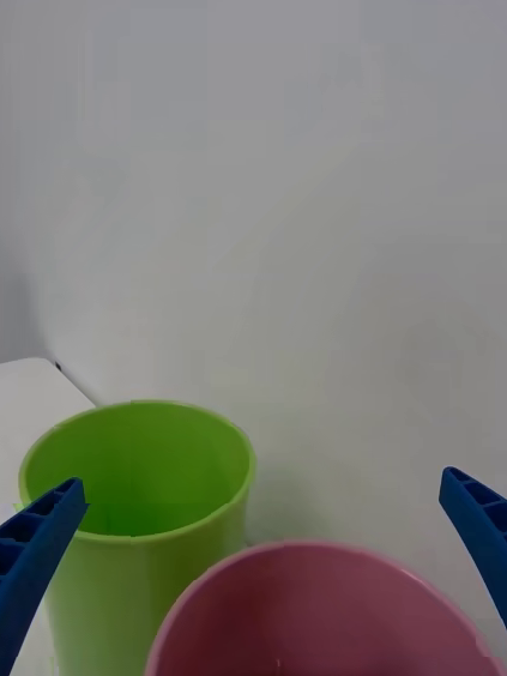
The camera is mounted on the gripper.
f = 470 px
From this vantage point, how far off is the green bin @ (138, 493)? 17.1 inches.
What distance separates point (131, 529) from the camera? 17.2 inches.
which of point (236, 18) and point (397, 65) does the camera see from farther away Point (236, 18).
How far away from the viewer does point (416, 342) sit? 13.6 inches.
